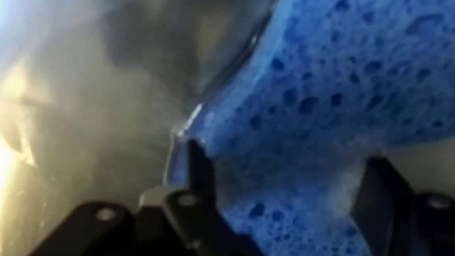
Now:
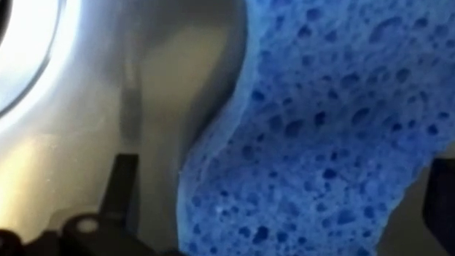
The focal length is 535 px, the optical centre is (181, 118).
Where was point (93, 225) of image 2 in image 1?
on the gripper
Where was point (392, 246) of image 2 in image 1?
hidden
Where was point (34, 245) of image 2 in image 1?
on the gripper
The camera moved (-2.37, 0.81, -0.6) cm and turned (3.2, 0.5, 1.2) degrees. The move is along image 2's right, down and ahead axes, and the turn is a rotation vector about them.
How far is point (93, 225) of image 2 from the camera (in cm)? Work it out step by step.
In image 1: it moves with the camera, so can't triangulate
Estimated depth ≈ 11.5 cm
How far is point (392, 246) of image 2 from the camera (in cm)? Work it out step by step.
In image 1: hidden, so can't triangulate
Estimated depth ≈ 21.3 cm
